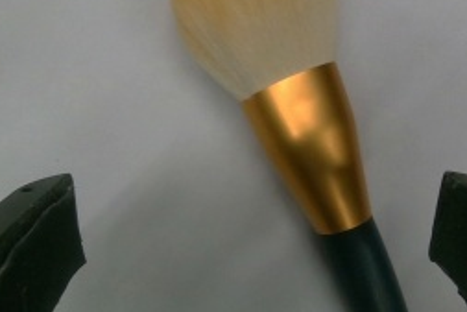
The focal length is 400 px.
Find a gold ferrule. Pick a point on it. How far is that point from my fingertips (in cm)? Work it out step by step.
Where the fingertips would meet: at (248, 191), depth: about 11.4 cm
Gold ferrule: at (299, 113), depth: about 10.9 cm
Forward = object depth - fingertip depth = 10.9 - 11.4 = -0.5 cm
Right of the fingertips: about 1.3 cm
Down from the fingertips: about -2.1 cm
Straight-line distance = sqrt(forward^2 + right^2 + down^2) = sqrt((-0.5)^2 + 1.3^2 + (-2.1)^2) = 2.5 cm
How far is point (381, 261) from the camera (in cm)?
11.4
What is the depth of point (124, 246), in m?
0.129
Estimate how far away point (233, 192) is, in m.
0.130
